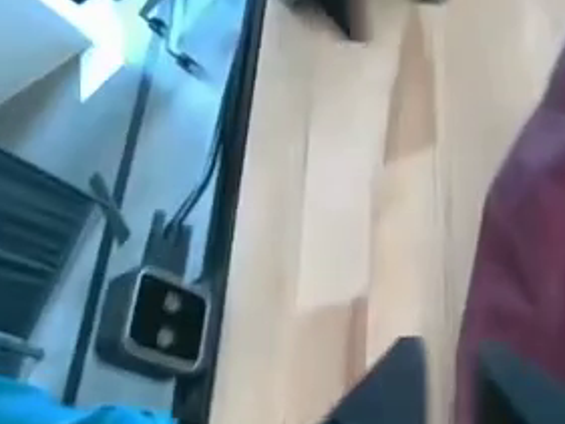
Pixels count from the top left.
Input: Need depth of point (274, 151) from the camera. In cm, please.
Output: 40.0 centimetres.
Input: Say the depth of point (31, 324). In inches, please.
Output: Looks like 89.7 inches.
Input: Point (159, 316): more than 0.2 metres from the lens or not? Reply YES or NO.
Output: YES
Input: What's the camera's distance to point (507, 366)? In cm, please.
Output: Point (507, 366) sits about 8.7 centimetres away.
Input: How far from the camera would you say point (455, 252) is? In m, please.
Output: Roughly 0.279 metres from the viewpoint.
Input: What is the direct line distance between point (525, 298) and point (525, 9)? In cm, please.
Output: Somewhere around 18.1 centimetres.
